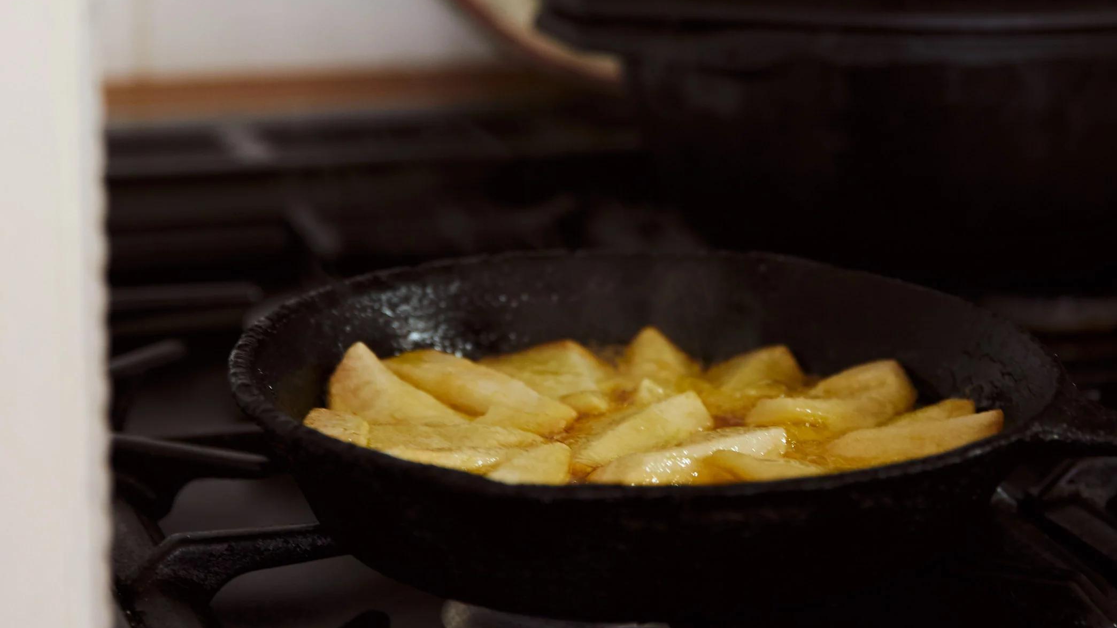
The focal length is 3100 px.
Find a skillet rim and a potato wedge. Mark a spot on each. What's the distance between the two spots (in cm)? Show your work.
Skillet rim: at (615, 492), depth: about 82.8 cm
Potato wedge: at (688, 456), depth: about 88.5 cm
Offset in the image plane: about 2.0 cm
Depth offset = 88.5 - 82.8 = 5.7 cm
Distance = sqrt(offset in the image plane^2 + depth offset^2) = sqrt(2.0^2 + 5.7^2) = 6.0 cm
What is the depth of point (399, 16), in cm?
144.1
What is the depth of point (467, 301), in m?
1.01
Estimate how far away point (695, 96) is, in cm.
113.6
